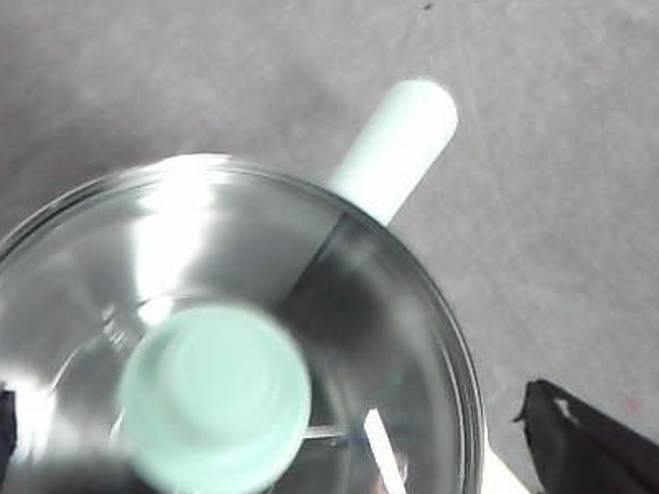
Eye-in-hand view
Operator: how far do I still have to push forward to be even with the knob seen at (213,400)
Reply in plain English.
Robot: The gripper's remaining advance to be level with the knob seen at (213,400) is 4.1 cm.
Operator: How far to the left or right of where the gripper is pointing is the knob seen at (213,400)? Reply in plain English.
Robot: To line the gripper up with the knob seen at (213,400), it needs to move 1.4 cm to the left.
